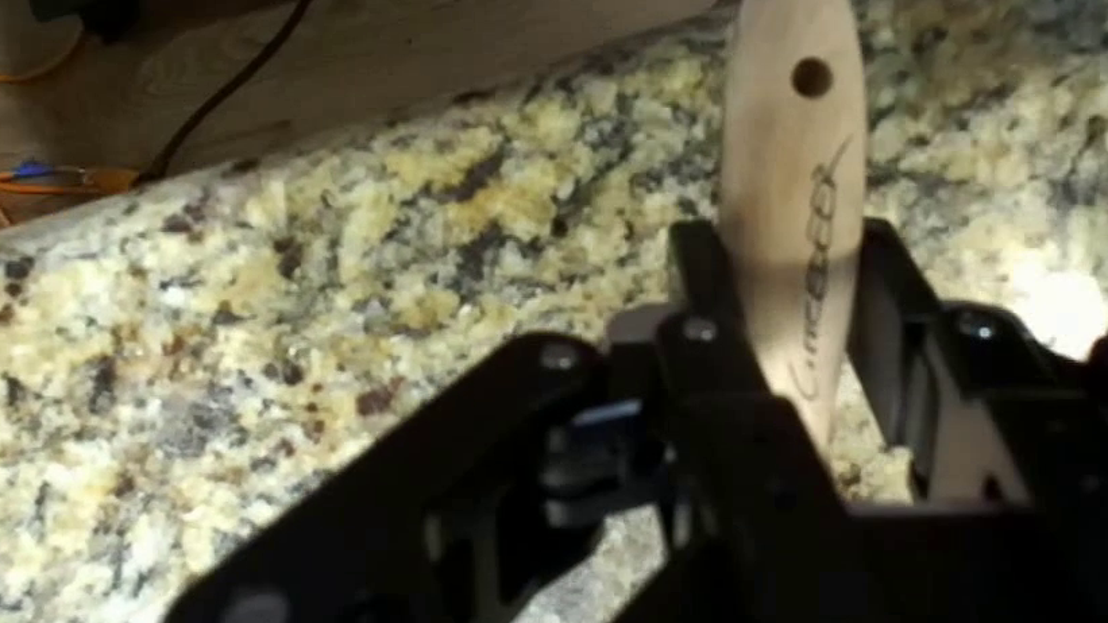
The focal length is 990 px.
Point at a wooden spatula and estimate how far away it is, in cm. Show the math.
Pixel: (792, 189)
Endpoints: (719, 191), (863, 198)
Apparent size = sqrt((863 - 719)^2 + (198 - 191)^2) = 144 px
Actual size ≈ 2.2 cm
Distance from the camera = focal length * actual size / apparent size = 990 * 2.2 / 144 = 15.1 cm
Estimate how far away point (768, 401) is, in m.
0.105
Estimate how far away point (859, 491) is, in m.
0.207
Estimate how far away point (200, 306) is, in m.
0.202
